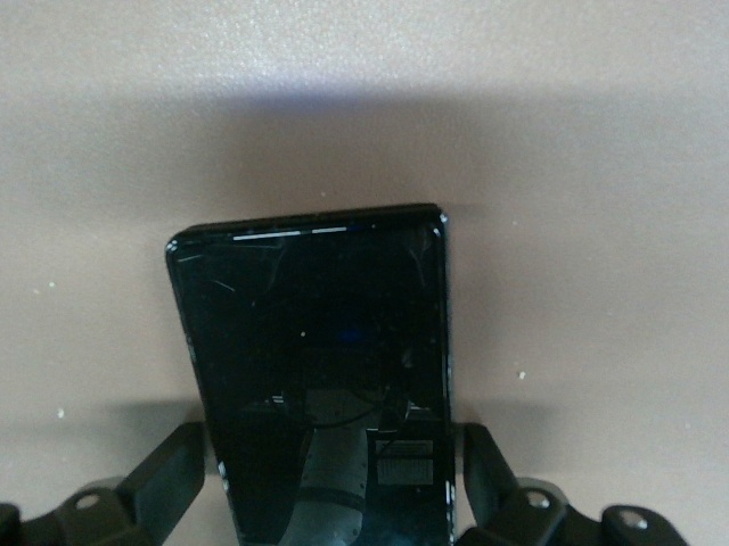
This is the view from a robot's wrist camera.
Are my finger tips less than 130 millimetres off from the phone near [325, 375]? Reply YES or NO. YES
